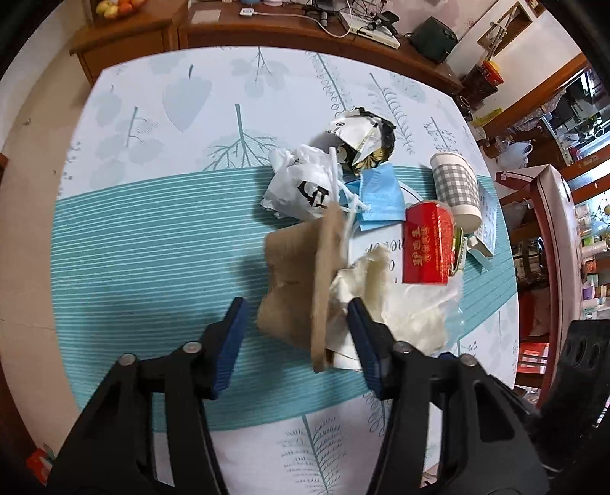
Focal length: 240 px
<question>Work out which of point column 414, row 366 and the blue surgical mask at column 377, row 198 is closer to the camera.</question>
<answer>Point column 414, row 366</answer>
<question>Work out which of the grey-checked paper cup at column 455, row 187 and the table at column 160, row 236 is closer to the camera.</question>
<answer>The table</answer>
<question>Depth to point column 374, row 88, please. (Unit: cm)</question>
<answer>About 27.9 centimeters</answer>
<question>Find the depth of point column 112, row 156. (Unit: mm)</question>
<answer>About 165 millimeters</answer>
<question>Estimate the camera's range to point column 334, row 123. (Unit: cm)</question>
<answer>About 19.2 centimeters</answer>
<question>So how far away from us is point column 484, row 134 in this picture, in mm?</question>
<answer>About 1406 millimeters</answer>
